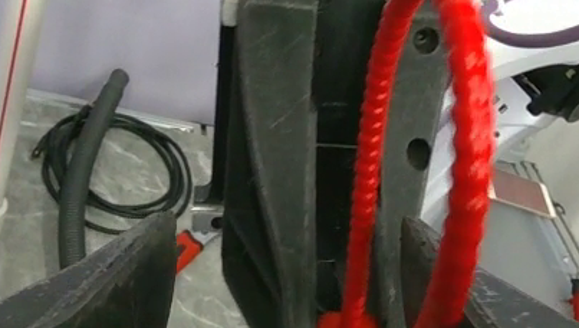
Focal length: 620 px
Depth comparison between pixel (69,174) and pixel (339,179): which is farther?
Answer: Depth comparison of pixel (69,174) and pixel (339,179): the farther is pixel (69,174).
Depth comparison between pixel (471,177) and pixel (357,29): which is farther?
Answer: Depth comparison of pixel (471,177) and pixel (357,29): the farther is pixel (357,29).
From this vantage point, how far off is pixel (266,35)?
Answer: The estimated depth of pixel (266,35) from the camera is 17.1 centimetres.
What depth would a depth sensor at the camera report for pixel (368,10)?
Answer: From where the picture was taken, pixel (368,10) is about 18.4 centimetres away.
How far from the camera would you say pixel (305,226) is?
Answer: Pixel (305,226) is at a depth of 17.0 centimetres.
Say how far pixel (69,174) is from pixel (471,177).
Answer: Taking depth into account, pixel (69,174) and pixel (471,177) are 62.1 centimetres apart.
